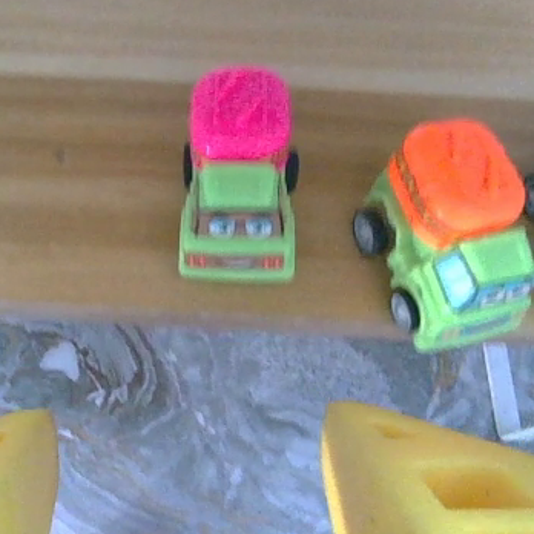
**Question:** How far from the camera would you say the magenta-topped blocky toy at pixel column 240, row 160 is, in centimetres? Round it.
**Answer:** It's roughly 15 centimeters from the lens.

**Question:** Length of the orange-topped green toy at pixel column 442, row 207, in centimetres? Round it.
**Answer:** 5 centimeters, roughly.

**Question:** Could you tell me whether the orange-topped green toy at pixel column 442, row 207 would fit into a gap 1 centimeter wide? Answer yes or no.
**Answer:** No

**Question:** Straight-line distance, the orange-topped green toy at pixel column 442, row 207 to the magenta-topped blocky toy at pixel column 240, row 160, in centimetres? Round it.
**Answer:** My estimate is 5 centimeters.

